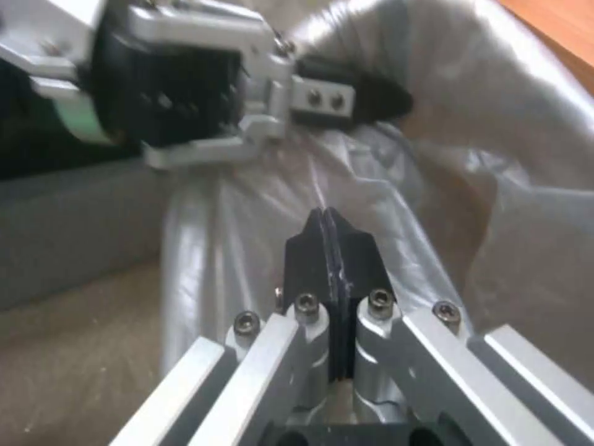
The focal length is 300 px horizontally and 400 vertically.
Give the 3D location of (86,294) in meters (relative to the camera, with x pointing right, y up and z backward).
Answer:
(-0.430, -0.108, -0.609)

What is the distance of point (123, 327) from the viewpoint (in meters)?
0.580

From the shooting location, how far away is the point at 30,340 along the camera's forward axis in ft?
1.827

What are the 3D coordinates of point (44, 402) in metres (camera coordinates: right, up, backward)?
(-0.430, -0.228, -0.508)

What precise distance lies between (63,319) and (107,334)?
3.69 inches

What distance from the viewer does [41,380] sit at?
524 mm

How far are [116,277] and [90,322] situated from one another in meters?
0.080

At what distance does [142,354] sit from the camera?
55.7 centimetres

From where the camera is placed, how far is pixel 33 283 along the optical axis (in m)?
0.569

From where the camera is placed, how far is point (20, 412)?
19.69 inches

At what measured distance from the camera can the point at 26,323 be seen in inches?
22.51

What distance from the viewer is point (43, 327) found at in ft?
1.866

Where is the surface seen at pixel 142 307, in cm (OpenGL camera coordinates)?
(-31.2, -12.6, -60.2)

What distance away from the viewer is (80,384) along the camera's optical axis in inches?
20.70

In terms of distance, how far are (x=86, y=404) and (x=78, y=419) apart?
1.8 cm

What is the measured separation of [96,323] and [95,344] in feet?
0.113
